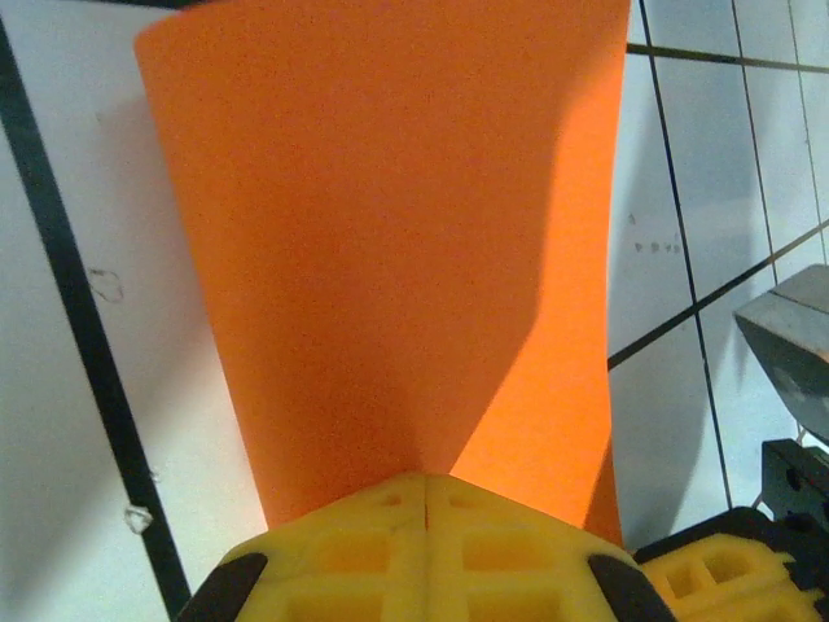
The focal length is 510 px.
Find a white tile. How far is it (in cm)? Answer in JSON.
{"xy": [704, 93], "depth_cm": 22.0}
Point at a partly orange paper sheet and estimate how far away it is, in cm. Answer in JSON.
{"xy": [393, 167], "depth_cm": 8.6}
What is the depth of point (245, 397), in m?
0.081
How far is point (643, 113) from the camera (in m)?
0.184
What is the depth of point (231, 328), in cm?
7.8
